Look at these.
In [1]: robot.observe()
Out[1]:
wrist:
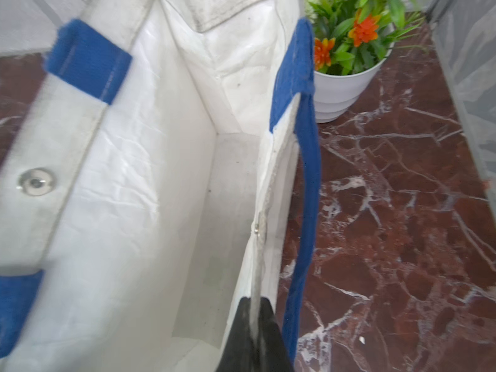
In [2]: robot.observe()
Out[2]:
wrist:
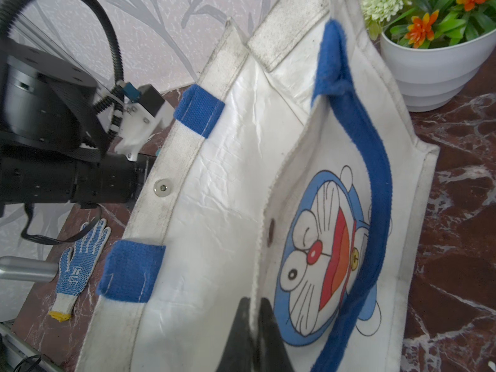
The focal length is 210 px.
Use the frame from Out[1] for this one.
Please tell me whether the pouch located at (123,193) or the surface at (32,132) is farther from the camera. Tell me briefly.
It would be the pouch located at (123,193).

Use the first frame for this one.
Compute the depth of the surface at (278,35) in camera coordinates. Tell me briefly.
Approximately 6.7 in.

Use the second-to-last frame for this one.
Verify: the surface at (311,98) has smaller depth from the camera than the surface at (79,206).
yep

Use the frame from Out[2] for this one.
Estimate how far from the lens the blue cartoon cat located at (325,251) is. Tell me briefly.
That's 5.5 in.

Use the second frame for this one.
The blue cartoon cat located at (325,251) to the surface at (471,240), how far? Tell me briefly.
Around 9.1 in.

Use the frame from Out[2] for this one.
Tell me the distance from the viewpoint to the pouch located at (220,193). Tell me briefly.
The depth is 8.7 in.

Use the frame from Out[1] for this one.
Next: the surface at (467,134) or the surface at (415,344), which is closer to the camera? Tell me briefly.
The surface at (415,344), it seems.

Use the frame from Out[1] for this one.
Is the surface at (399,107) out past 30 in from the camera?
nope

